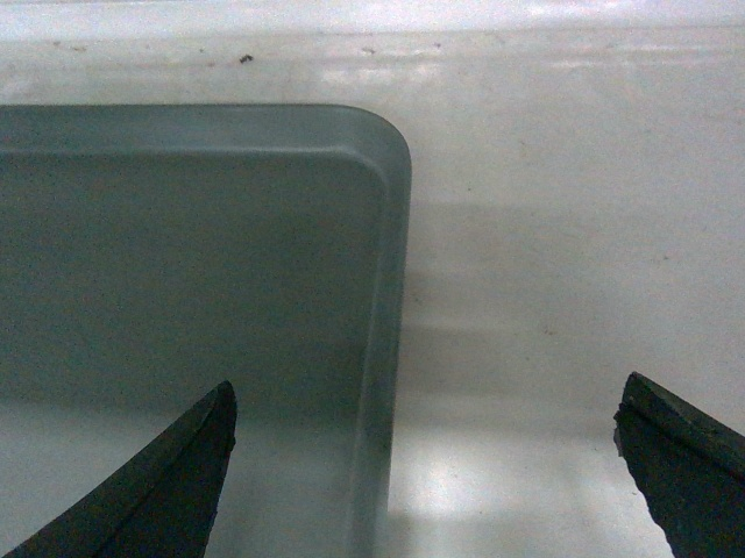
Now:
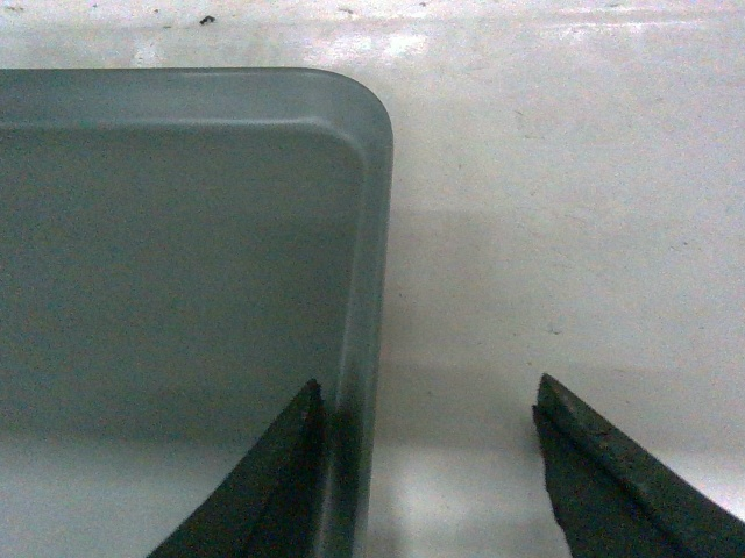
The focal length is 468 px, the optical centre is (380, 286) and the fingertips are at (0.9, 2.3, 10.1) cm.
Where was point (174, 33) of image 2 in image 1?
[217, 70]
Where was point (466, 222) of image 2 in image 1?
[474, 237]
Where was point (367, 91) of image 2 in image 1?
[389, 124]
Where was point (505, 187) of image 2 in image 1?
[509, 208]
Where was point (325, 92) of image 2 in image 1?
[353, 124]
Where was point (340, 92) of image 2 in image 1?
[366, 125]
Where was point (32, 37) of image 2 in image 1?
[92, 74]
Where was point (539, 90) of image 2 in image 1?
[541, 122]
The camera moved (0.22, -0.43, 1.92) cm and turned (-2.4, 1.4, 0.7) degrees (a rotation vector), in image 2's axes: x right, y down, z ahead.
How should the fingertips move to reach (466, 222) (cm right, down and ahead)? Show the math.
Same point in image 1: (474, 237)
Lens distortion: small
Corrected for the turn = (474, 237) rotated by (2.4, -1.4, -0.7) degrees = (462, 216)
Disparity in y = 216 - 222 = -6 px, too small to triangulate
Depth by eye ≈ 13.4 cm
Right of the camera = (x - centre x) * depth / focal length = (466 - 380) * 13.4 / 468 = 2.5 cm
Down from the camera = (y - centre y) * depth / focal length = (222 - 286) * 13.4 / 468 = -1.8 cm
From the fingertips = (right, down, depth) - fingertips = (2.5, -1.8, 13.4) - (0.9, 2.3, 10.1) = (1.6, -4.1, 3.3) cm
Is that point where the fingertips would close? no
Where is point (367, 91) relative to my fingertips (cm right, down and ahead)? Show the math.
Same point in image 1: (389, 124)
Lens distortion: small
Corrected for the turn = (389, 124) rotated by (2.4, -1.4, -0.7) degrees = (375, 102)
Disparity in y = 102 - 91 = 11 px
Pixels from centre = 102 - 286 = -184 px
Depth = (focal length * move down - pixels from centre * move ahead) / disparity = (468 * (-0.43) - (-184) * 1.92) / 11 = (-201.24 - (-353.28)) / 11 = 152.04 / 11 = 13.8 cm
Right of the camera = (x - centre x) * depth / focal length = (367 - 380) * 13.8 / 468 = -0.4 cm
Down from the camera = (y - centre y) * depth / focal length = (91 - 286) * 13.8 / 468 = -5.8 cm
From the fingertips = (right, down, depth) - fingertips = (-0.4, -5.8, 13.8) - (0.9, 2.3, 10.1) = (-1.3, -8.1, 3.7) cm
Is that point where the fingertips would close? no
